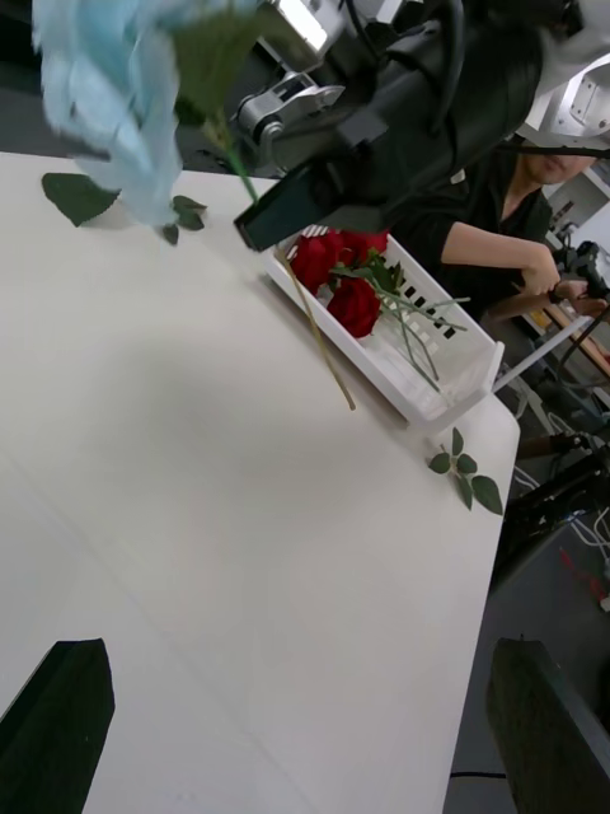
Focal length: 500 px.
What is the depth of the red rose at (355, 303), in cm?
72.4
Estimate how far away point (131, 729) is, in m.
0.280
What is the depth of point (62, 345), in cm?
42.1
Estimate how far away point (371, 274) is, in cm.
78.6
